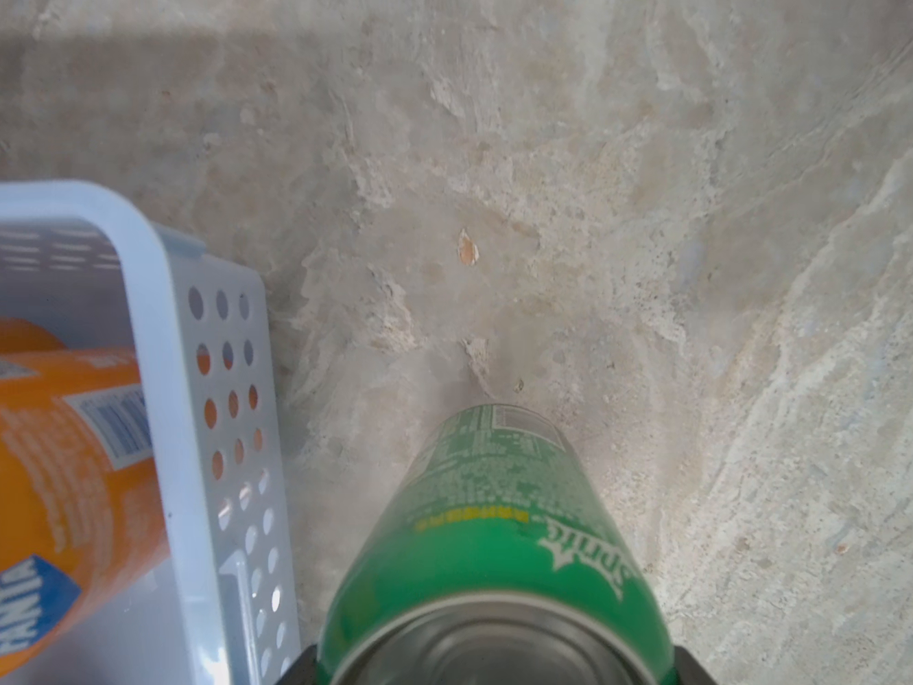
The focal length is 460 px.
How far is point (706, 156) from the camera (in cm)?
17.7
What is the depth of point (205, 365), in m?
0.124
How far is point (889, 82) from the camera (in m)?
0.173
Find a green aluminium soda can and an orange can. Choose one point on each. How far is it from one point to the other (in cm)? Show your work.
Green aluminium soda can: pixel (500, 676), depth ≈ 7.0 cm
Orange can: pixel (6, 493), depth ≈ 8.8 cm
Difference in the image plane ≈ 9.6 cm
Depth difference = 8.8 - 7.0 = 1.8 cm
Total distance = √(difference in the image plane² + depth difference²) = √(9.6² + 1.8²) = 9.8 cm
